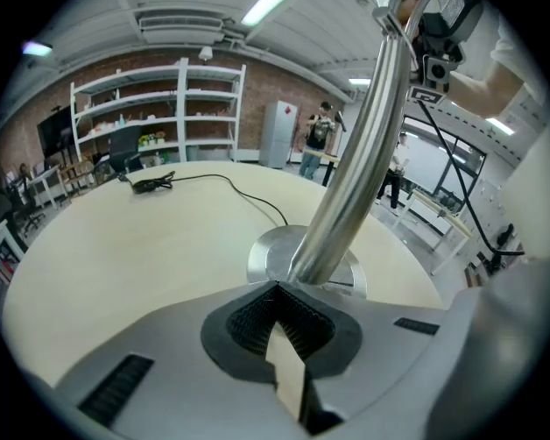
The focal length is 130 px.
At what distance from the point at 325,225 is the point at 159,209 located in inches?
11.35

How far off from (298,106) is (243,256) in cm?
416.0

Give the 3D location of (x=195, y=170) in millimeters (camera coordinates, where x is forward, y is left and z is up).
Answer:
(397, 271, 168)

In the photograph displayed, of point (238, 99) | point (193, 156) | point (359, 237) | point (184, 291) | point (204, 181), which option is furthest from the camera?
point (193, 156)

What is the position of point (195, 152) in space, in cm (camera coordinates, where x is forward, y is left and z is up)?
(213.6, 151.6, 128.6)

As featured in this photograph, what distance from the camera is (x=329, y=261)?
4.21 inches

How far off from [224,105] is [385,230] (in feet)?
10.787

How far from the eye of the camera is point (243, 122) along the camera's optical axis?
256.9 centimetres

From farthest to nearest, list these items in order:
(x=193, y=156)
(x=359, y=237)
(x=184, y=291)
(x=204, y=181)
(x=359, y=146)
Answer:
(x=193, y=156), (x=204, y=181), (x=359, y=237), (x=184, y=291), (x=359, y=146)

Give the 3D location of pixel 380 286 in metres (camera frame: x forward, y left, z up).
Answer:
(0.152, -0.155, -0.099)

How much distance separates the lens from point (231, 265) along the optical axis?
15.7 cm

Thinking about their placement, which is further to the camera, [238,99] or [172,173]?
[238,99]

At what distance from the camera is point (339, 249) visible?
0.331 feet

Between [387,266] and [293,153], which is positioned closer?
[387,266]

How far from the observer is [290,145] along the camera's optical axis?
121.89 inches

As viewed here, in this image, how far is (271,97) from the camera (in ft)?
8.022

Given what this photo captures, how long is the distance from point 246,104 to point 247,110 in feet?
0.395

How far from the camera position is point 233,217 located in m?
0.230

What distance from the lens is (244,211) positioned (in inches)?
9.87

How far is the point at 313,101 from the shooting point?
2.917 meters

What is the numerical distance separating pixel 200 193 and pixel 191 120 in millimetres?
2966

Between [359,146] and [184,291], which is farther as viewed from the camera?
[184,291]

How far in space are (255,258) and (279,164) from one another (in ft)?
10.734
